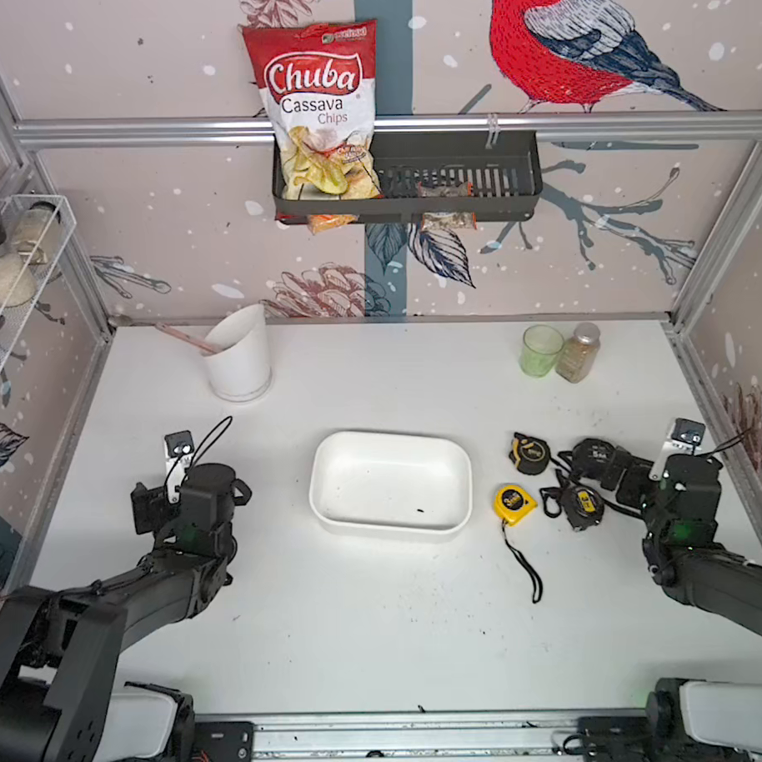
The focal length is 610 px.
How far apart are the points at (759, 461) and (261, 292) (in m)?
0.970
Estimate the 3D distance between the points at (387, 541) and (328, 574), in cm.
10.0
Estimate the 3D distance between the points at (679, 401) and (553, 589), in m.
0.464
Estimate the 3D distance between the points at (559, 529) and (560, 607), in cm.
11.8
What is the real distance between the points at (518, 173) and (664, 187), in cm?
32.4
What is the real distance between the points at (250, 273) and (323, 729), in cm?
80.3
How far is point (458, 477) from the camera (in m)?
0.976
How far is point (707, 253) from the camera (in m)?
1.161
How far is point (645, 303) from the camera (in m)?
1.252
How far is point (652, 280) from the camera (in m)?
1.226
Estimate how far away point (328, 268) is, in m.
1.207
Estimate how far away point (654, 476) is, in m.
0.827
